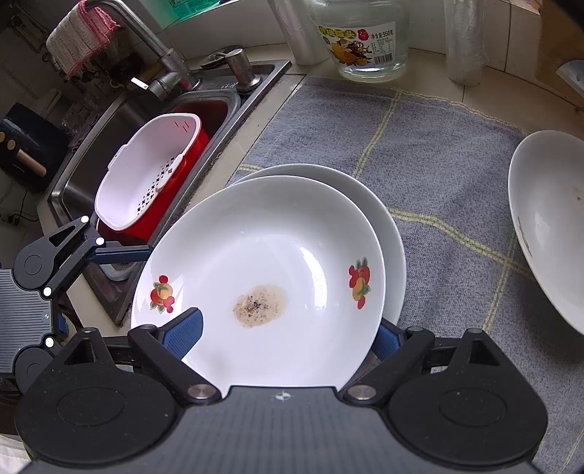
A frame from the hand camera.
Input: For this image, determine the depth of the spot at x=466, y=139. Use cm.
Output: 19.3cm.
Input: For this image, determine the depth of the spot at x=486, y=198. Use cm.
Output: 17.2cm.
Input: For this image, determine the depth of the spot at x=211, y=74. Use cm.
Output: 41.6cm.
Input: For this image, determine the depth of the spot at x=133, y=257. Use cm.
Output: 18.6cm.
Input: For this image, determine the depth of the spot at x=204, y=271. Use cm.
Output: 19.0cm.
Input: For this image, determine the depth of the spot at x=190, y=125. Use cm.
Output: 36.9cm.
